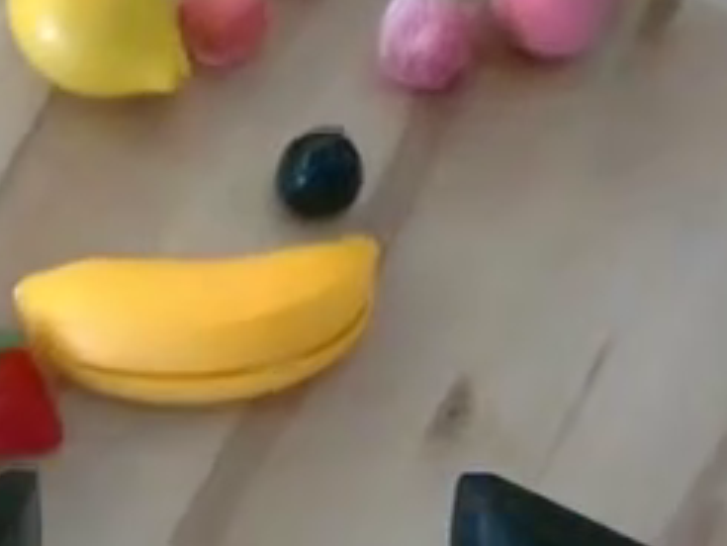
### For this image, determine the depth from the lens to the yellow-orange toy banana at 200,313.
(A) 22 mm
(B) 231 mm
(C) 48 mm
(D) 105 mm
B

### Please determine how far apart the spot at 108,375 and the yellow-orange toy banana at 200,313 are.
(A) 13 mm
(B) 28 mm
B

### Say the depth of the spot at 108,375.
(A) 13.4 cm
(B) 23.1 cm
B

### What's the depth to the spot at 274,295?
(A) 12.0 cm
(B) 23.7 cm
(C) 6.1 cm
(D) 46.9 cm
B

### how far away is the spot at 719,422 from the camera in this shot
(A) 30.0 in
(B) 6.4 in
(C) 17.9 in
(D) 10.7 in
D

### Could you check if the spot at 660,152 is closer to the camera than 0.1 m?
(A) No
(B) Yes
A

